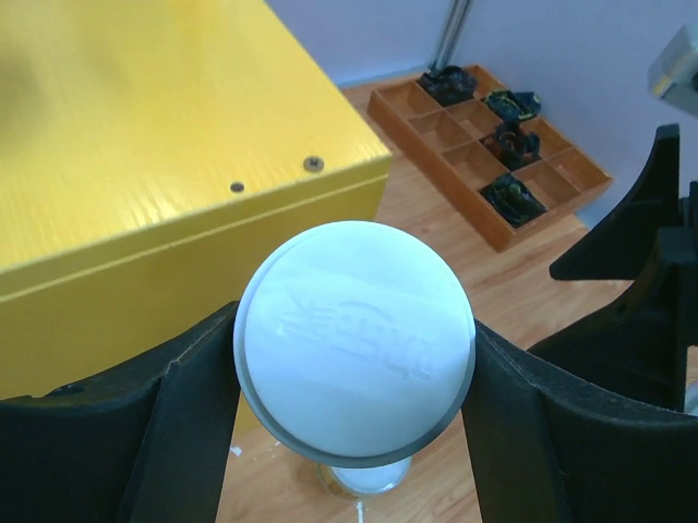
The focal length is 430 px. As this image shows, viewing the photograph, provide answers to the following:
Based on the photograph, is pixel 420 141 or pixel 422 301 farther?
pixel 420 141

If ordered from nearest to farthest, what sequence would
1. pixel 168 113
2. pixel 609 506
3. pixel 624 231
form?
pixel 609 506 < pixel 168 113 < pixel 624 231

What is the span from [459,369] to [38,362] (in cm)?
16.2

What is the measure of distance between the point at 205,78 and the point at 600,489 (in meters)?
0.20

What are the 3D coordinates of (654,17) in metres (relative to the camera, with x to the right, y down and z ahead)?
(0.416, -0.345, 0.587)

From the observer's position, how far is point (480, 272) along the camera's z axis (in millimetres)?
604

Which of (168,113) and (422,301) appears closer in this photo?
(422,301)

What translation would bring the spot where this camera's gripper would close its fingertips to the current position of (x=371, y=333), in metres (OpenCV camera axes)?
(0.005, -0.001, -0.038)

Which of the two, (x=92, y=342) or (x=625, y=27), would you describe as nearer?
(x=92, y=342)

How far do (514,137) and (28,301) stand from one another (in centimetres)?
70.7

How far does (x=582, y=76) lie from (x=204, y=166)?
73.8 centimetres

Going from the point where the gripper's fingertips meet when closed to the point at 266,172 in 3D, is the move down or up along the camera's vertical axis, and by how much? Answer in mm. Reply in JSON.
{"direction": "up", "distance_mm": 54}

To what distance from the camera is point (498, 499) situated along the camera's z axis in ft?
0.33

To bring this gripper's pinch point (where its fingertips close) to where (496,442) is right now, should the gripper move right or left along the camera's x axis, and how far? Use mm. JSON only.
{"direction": "right", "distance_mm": 35}

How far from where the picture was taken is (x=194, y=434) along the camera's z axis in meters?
0.10

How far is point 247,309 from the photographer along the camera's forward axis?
0.373 feet

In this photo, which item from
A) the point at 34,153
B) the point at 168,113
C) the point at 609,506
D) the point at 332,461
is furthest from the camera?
the point at 168,113

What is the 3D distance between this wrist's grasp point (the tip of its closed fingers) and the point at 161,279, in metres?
0.08

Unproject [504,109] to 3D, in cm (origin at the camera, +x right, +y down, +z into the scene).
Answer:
(27.1, -28.4, 77.2)

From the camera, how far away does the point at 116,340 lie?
18.2 cm

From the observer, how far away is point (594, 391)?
8.2 cm

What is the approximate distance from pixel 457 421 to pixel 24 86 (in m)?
0.47

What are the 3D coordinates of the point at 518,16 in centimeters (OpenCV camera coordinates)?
(28.7, -43.8, 74.2)

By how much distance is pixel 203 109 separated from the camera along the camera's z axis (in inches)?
6.96

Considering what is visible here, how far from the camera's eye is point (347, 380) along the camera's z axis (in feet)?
0.35

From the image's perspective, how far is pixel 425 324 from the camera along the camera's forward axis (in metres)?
0.11

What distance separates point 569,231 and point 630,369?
0.53 m
